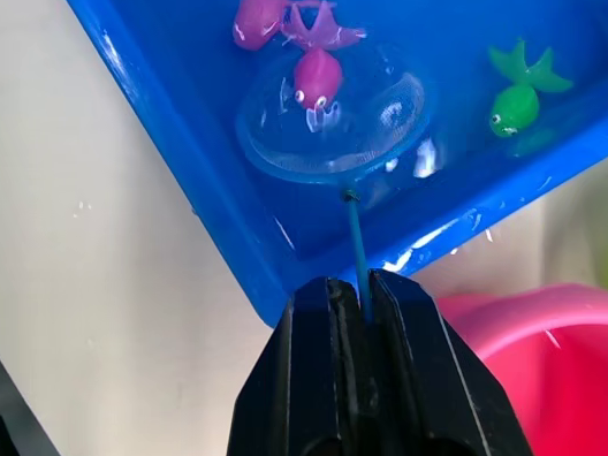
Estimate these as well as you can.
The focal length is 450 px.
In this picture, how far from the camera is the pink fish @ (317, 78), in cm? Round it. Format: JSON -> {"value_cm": 17}
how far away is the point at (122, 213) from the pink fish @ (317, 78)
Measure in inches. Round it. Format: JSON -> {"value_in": 4}
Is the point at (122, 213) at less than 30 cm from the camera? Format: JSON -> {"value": true}
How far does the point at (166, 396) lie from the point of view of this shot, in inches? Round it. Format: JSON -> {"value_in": 8}
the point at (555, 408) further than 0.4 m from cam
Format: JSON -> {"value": false}
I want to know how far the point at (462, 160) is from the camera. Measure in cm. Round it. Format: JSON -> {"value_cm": 19}
